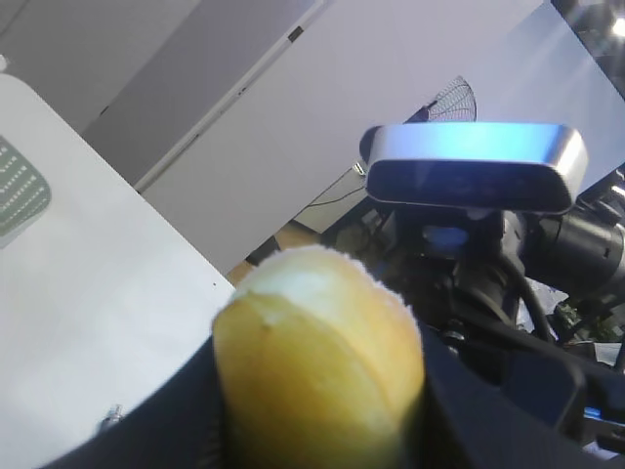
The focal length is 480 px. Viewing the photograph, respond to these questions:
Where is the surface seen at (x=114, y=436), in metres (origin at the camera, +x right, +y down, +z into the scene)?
(-0.028, 0.031, 0.068)

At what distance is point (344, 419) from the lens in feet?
0.25

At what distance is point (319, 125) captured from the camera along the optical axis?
131.6 centimetres

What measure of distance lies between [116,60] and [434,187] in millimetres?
1585

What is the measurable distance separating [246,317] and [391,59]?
1248mm

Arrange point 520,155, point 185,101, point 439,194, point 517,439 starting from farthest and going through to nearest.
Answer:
point 185,101 → point 439,194 → point 520,155 → point 517,439

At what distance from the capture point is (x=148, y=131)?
1.49 meters

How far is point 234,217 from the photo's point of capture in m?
1.45

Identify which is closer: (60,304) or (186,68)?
(60,304)

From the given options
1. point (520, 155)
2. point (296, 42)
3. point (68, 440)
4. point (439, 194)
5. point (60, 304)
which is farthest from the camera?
point (296, 42)

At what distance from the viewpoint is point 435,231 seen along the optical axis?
20.4 centimetres

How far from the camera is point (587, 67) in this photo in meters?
2.48

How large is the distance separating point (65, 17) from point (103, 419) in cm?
141.3

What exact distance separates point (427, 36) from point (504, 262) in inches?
44.61

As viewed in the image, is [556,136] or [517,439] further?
[556,136]

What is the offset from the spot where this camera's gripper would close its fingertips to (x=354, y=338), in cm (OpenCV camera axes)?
(0.4, -1.3, -4.4)

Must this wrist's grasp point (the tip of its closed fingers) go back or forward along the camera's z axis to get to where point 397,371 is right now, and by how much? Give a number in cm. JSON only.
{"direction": "back", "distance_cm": 4.0}

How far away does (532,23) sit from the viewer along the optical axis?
235.8 cm

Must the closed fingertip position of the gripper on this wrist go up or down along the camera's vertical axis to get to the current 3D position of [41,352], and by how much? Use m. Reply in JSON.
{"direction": "down", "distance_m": 0.081}

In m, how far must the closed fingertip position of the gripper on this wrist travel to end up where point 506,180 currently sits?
0.09

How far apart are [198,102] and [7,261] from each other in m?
1.01

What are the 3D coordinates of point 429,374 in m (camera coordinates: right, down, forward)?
(0.021, 0.028, 0.087)

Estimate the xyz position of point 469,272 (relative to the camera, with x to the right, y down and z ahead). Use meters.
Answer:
(0.064, 0.022, 0.199)

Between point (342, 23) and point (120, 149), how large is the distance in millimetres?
821

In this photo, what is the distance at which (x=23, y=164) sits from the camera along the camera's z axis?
420 millimetres

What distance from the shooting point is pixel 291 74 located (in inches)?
49.72

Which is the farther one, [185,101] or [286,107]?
[185,101]
